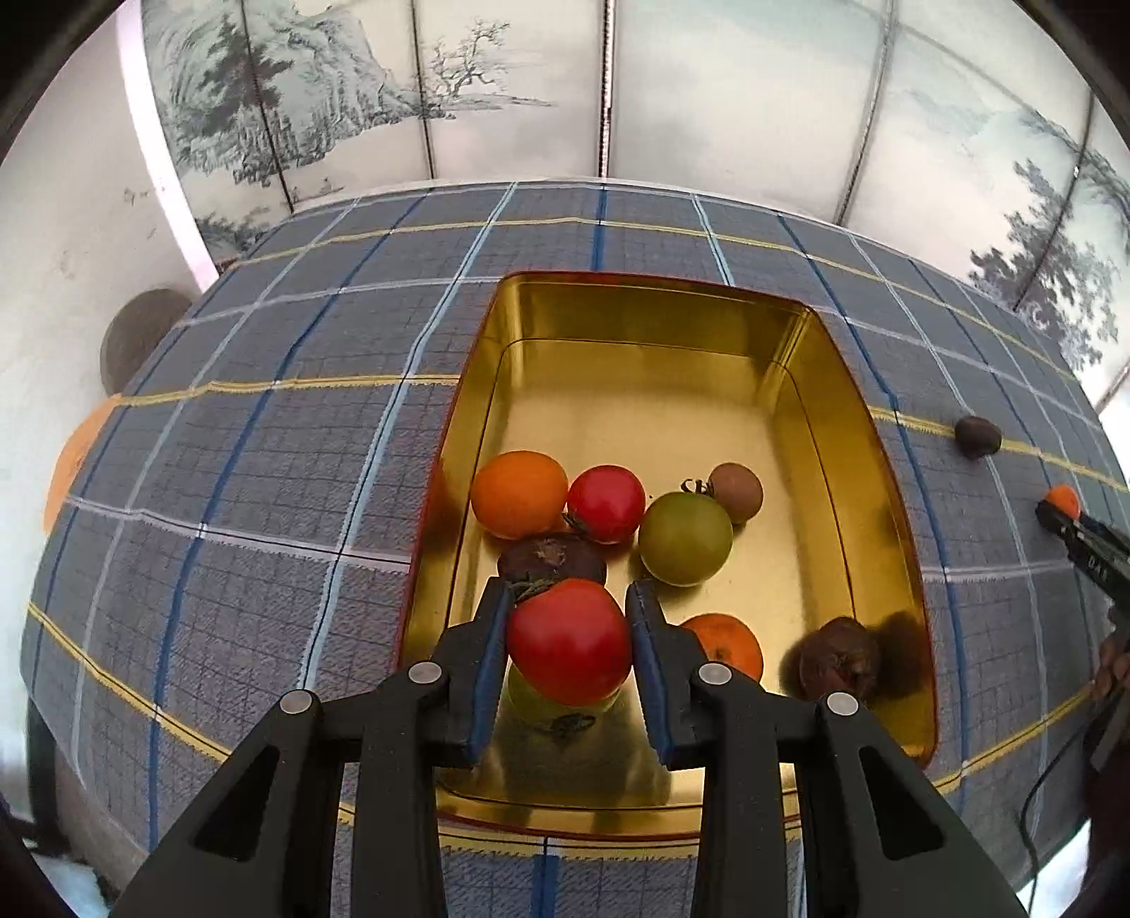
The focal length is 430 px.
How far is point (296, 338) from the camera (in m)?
0.26
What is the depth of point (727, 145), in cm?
58.2
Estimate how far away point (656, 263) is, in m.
0.31
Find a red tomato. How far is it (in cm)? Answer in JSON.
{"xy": [566, 639], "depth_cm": 9.9}
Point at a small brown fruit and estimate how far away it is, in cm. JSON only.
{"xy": [735, 486], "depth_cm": 17.0}
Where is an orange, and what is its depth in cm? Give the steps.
Location: (520, 492)
Opposite edges: (470, 495), (566, 495)
Size in pixels = 566 − 470 = 96 px
Real size ≈ 3.6 cm
Depth = focal length × real size ÷ size in pixels = 430 × 3.6 ÷ 96 = 16.1 cm
